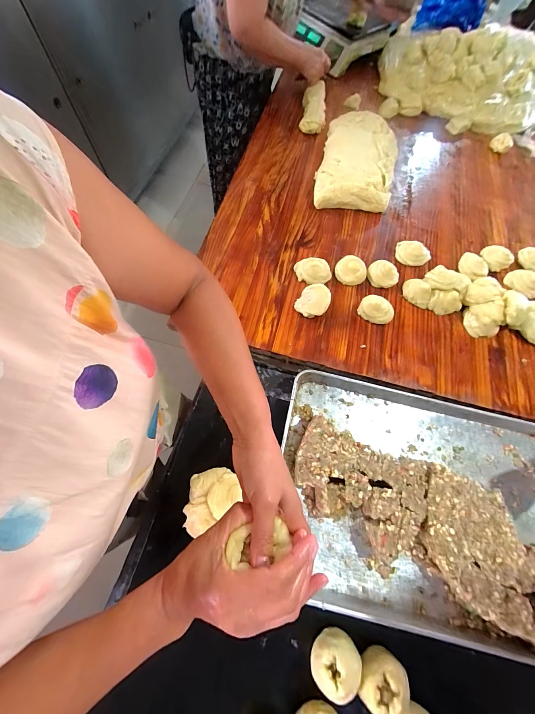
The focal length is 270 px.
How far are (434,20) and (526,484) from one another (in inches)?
69.55

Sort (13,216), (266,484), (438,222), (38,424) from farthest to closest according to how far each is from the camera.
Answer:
(438,222) > (266,484) > (38,424) > (13,216)

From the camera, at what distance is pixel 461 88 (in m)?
1.006

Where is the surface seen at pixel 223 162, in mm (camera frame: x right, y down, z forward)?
(-193, -851, 1186)

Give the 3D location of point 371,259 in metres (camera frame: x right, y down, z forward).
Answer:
(0.289, -0.271, 0.754)

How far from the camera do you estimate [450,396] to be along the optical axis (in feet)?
1.989

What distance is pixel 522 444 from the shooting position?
1.969 feet

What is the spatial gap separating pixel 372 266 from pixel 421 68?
3.554 feet

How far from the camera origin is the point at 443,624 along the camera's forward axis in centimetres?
47.3

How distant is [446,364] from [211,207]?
6.131 feet

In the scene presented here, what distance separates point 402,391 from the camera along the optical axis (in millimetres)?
599

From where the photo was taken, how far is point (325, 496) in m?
0.506

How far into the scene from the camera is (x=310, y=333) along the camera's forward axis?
25.56 inches

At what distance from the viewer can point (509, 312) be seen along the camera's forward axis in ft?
2.113

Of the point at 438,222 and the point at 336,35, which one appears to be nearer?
the point at 438,222

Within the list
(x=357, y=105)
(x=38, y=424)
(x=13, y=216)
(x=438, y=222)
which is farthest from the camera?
(x=357, y=105)

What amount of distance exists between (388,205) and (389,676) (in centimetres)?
104.0

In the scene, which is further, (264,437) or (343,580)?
(343,580)

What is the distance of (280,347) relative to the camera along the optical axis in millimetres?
623

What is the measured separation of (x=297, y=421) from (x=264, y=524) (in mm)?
359

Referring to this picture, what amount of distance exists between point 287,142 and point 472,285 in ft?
2.516

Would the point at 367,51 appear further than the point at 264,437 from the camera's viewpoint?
Yes

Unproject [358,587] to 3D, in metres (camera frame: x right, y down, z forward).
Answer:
(0.166, 0.420, 0.494)
